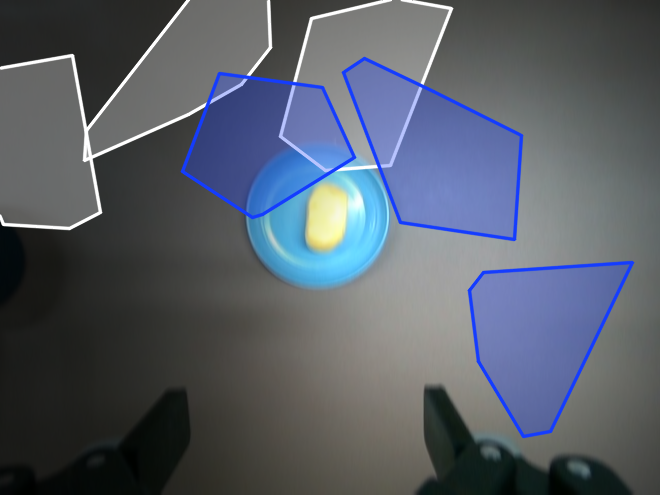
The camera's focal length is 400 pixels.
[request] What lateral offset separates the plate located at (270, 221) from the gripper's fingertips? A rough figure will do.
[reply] left by 7 centimetres
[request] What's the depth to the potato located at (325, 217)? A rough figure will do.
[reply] 52 centimetres
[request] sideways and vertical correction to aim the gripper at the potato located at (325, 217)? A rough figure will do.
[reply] right by 1 centimetre, then up by 6 centimetres
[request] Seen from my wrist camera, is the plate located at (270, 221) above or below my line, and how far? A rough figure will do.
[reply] up by 5 centimetres
